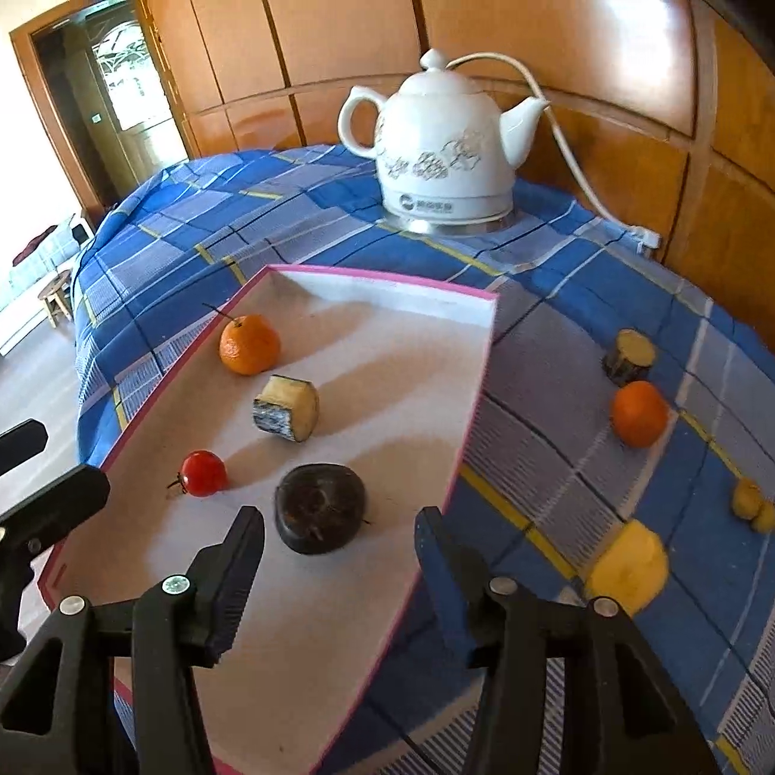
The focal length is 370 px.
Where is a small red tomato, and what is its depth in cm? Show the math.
Location: (202, 477)
Edges: (193, 451), (210, 495)
Apparent size = √((210 − 193)² + (495 − 451)²) = 47 px
Real size ≈ 2.5 cm
Depth = focal length × real size / apparent size = 370 × 2.5 / 47 = 19.7 cm
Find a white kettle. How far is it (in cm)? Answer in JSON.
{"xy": [447, 152], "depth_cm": 25.5}
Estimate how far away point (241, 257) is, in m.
0.337
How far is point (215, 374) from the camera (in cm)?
25.4
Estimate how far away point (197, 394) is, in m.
0.245
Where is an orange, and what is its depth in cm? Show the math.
Location: (248, 340)
Edges: (219, 344), (279, 344)
Apparent size = 279 − 219 = 60 px
Real size ≈ 4.0 cm
Depth = focal length × real size / apparent size = 370 × 4.0 / 60 = 24.7 cm
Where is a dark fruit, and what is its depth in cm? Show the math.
Location: (321, 499)
Edges: (275, 509), (365, 509)
Apparent size = 365 − 275 = 90 px
Real size ≈ 4.1 cm
Depth = focal length × real size / apparent size = 370 × 4.1 / 90 = 16.9 cm
